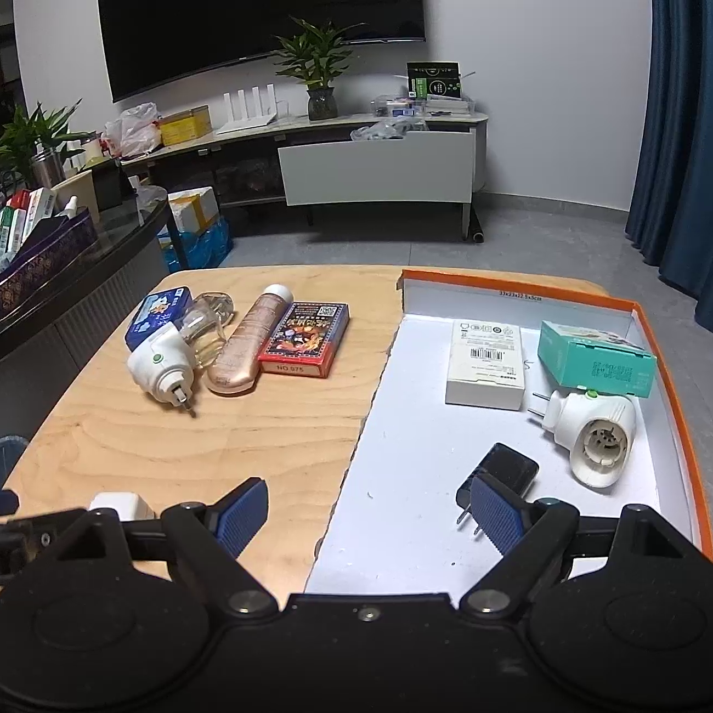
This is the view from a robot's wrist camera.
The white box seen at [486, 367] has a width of 5.7cm.
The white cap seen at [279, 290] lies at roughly 38.8cm from the camera.
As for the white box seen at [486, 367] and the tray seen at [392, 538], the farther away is the white box.
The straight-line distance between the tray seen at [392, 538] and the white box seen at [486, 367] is 14.1cm.
